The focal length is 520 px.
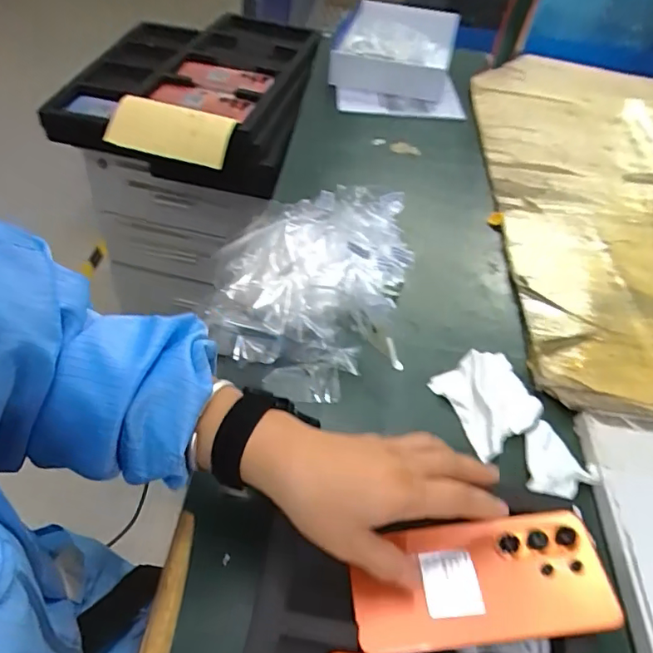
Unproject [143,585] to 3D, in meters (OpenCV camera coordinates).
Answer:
(-0.186, 0.263, 0.511)

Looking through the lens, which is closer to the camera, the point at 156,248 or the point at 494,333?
the point at 494,333

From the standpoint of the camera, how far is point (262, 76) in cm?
79.6

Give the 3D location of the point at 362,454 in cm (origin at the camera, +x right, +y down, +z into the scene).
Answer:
(2.3, 8.3, 33.2)

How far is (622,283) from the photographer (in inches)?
23.72

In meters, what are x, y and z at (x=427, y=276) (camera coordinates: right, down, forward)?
(0.118, -0.058, 0.619)

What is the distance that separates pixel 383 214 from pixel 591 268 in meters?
0.263

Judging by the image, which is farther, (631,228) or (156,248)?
(156,248)

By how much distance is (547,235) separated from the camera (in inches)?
25.44

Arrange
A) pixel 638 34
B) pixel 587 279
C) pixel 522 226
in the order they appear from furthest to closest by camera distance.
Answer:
1. pixel 638 34
2. pixel 522 226
3. pixel 587 279

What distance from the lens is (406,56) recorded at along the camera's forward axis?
78.9 cm

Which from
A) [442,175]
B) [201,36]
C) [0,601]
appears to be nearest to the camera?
[0,601]

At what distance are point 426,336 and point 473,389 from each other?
0.273ft

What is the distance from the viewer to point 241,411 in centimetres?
35.3

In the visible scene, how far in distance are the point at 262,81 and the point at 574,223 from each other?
0.483 metres

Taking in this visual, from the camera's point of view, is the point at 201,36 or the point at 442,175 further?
the point at 201,36

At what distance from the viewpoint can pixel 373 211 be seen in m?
0.534

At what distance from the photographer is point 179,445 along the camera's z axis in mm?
309

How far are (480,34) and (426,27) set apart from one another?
4.70 inches

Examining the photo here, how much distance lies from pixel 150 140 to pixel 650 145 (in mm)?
697

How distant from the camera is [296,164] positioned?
762 mm

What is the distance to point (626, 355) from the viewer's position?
0.528 meters

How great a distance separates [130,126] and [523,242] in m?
0.513
